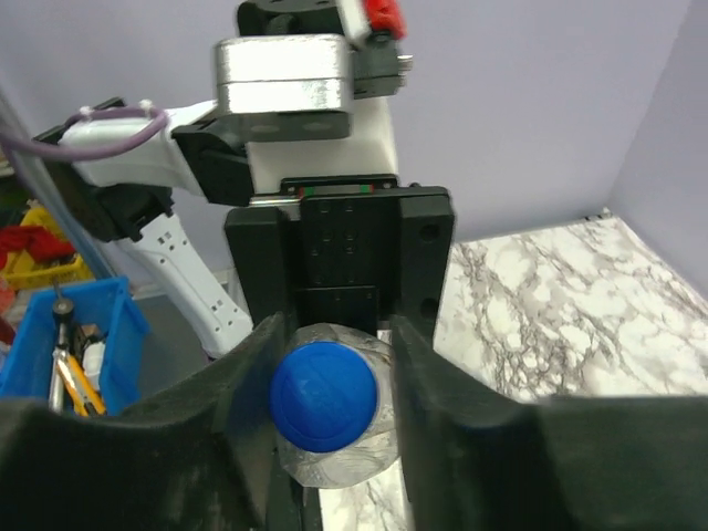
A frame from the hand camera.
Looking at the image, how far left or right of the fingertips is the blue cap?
3 mm to the left
